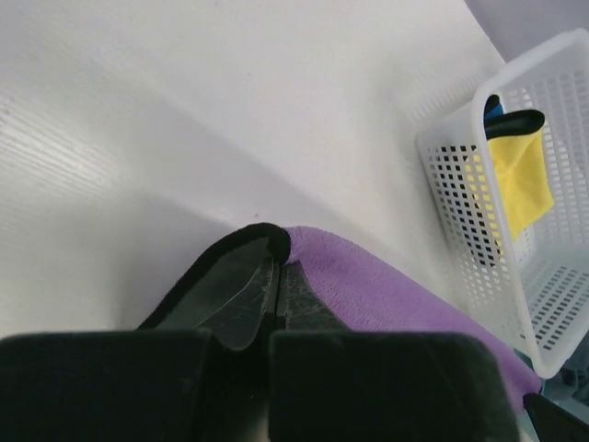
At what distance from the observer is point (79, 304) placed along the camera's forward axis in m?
0.252

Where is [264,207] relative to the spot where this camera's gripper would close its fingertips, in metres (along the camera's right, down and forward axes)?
(-0.023, -0.033, 0.175)

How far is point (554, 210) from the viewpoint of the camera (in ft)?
1.776

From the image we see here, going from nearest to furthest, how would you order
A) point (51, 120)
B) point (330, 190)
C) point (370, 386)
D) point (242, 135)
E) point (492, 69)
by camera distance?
point (370, 386)
point (51, 120)
point (242, 135)
point (330, 190)
point (492, 69)

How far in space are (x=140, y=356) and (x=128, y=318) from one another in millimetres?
268

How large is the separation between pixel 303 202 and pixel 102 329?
19.7cm

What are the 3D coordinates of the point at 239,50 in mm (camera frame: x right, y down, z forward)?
(-49, -150, 306)

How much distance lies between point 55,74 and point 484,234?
0.403 m

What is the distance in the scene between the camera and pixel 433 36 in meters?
0.433

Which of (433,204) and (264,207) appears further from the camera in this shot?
(433,204)

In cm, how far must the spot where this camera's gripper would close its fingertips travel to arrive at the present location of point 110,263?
17.2

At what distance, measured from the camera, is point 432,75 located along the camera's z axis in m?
0.434

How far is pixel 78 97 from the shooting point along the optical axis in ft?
0.806

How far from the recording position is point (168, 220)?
0.924ft

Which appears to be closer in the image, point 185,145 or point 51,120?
point 51,120

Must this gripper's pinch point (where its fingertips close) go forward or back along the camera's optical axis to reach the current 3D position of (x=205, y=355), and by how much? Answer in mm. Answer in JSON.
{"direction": "back", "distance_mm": 109}

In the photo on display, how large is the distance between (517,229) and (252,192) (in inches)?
14.18

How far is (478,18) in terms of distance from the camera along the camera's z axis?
0.476 meters

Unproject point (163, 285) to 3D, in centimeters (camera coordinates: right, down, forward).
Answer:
(-10.5, 4.7, 28.1)

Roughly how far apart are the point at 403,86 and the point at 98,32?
30.7 cm

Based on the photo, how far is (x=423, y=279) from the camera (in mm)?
443

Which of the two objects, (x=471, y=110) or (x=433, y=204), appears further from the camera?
(x=433, y=204)

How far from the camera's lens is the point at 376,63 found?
1.269ft

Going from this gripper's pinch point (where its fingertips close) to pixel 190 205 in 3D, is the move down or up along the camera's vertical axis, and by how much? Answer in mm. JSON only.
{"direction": "up", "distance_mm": 33}

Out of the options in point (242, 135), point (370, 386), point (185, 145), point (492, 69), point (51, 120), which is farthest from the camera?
point (492, 69)

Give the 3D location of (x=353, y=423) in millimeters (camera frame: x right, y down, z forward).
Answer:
(5, 16, 29)

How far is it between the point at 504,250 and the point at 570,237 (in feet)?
0.918
